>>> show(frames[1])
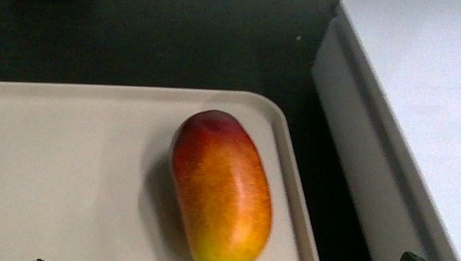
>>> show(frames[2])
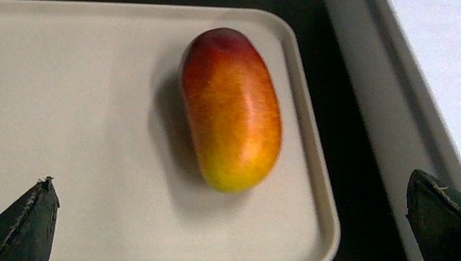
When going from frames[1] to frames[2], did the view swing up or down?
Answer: Down.
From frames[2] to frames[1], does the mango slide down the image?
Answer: Yes.
